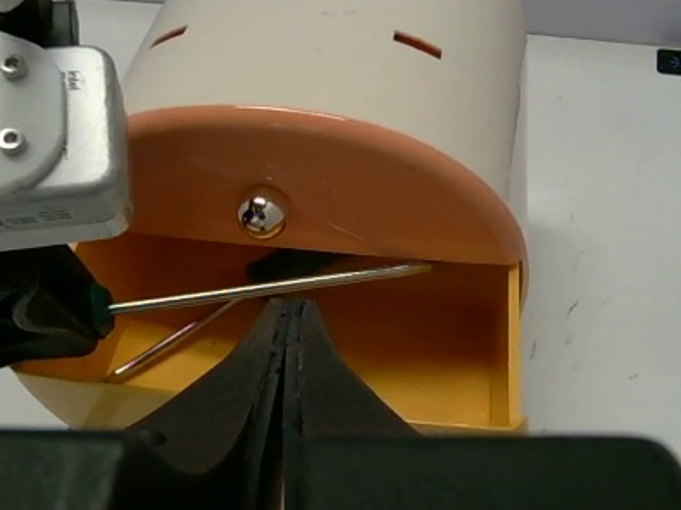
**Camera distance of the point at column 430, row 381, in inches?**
13.8

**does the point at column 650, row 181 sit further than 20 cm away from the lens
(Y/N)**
Y

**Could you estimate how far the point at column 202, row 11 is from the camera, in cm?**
30.1

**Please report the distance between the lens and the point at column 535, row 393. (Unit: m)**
0.442

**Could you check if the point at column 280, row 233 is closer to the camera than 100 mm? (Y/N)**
N

